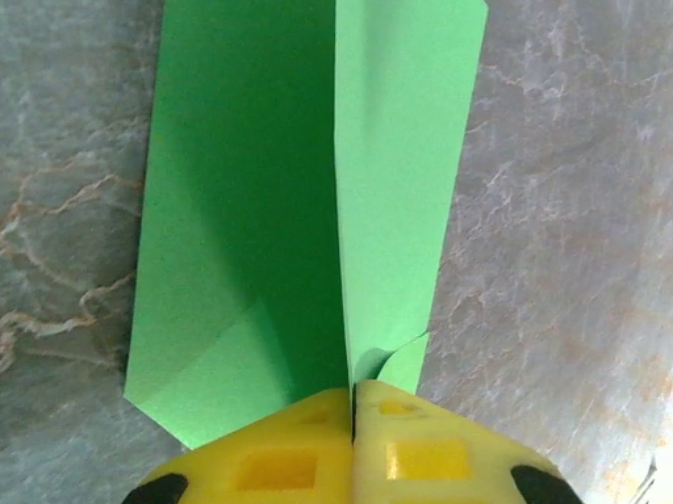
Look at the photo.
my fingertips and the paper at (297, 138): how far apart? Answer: 5.6 centimeters
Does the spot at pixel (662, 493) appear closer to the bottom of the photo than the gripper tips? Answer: yes
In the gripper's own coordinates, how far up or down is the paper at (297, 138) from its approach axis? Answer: up: 3.9 centimeters
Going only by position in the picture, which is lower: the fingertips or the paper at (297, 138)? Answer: the fingertips
